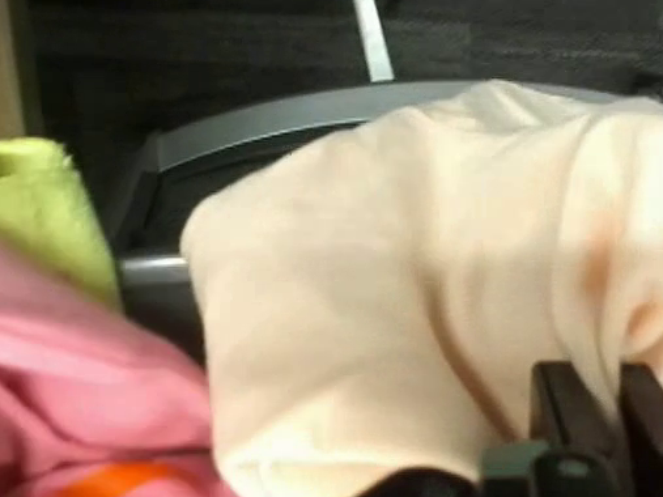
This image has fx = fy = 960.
Operator: Q: distance between point 46,92 and point 219,141, in centimetres? Round it.
Robot: 63 centimetres
Operator: Is point 157,34 at less than 190 centimetres from the camera?
Robot: yes
Operator: Range to point 219,141, in centimetres? Round it.
Robot: 82 centimetres
Operator: distance from camera to point 110,143, in centimetres? Round it.
Robot: 139 centimetres
